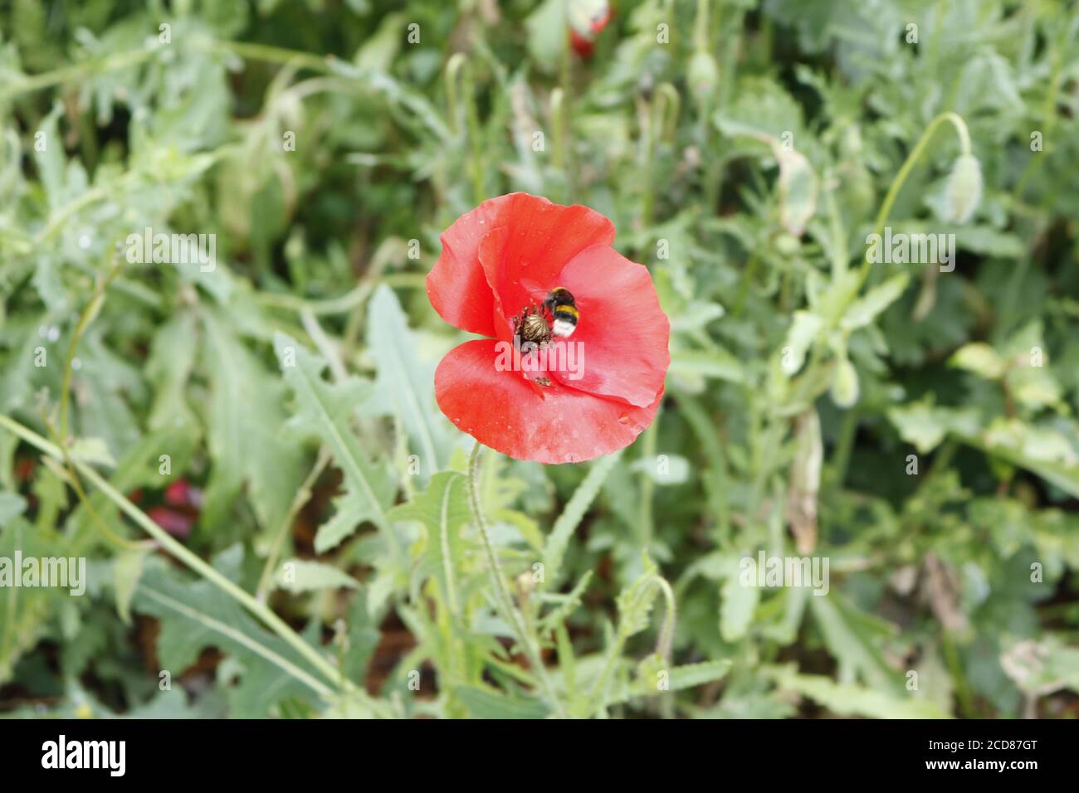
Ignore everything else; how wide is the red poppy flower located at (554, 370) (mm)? That'd be about 79mm.
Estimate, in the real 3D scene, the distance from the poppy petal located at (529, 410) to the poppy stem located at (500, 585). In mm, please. Roughly 81mm in a straight line.
